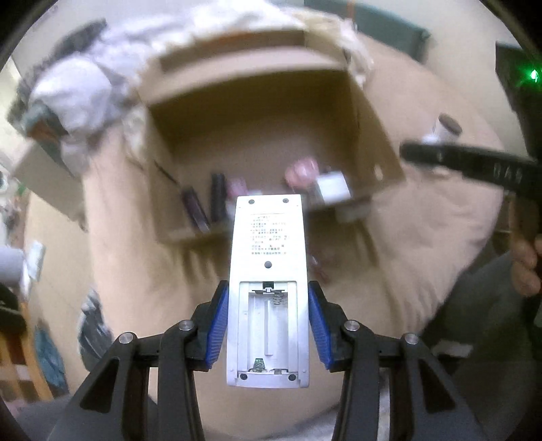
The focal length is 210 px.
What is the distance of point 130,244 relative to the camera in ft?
0.876

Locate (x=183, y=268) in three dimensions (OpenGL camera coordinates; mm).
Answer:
(-113, -49, -253)

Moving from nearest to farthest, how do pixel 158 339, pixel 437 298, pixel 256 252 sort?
pixel 158 339
pixel 256 252
pixel 437 298

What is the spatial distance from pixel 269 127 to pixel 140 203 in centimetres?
24.3

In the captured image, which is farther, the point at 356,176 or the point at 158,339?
the point at 356,176

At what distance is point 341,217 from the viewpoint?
0.274m

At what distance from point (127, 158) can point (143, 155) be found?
73mm

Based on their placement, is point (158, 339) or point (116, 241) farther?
point (116, 241)

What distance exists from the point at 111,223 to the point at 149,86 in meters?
0.231

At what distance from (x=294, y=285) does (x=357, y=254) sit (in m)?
0.180

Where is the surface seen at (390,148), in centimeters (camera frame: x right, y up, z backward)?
(14.3, 9.8, -20.4)

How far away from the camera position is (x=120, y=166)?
12.83 inches

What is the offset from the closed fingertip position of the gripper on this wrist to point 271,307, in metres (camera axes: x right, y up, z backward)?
(0.001, -0.008, 0.020)

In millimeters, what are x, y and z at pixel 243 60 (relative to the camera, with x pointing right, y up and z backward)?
(-41, 269, -246)

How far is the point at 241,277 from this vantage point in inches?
4.46

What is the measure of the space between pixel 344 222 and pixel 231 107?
23.2 cm

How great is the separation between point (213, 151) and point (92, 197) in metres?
0.277

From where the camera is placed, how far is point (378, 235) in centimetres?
26.7

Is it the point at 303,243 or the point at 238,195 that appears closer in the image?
the point at 303,243

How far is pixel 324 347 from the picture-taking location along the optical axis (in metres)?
0.071

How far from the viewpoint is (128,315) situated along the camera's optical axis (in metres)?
0.228

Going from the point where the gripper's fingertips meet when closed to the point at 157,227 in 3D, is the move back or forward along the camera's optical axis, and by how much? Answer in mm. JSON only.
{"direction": "forward", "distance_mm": 56}

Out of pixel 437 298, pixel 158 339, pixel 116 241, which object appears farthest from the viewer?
pixel 116 241

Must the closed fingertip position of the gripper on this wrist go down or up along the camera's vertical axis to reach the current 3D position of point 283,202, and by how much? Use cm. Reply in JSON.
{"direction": "up", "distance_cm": 5.4}

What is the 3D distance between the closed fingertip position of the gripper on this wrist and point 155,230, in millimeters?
126

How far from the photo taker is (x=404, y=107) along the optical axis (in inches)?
15.02

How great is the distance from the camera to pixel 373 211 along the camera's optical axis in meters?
0.281
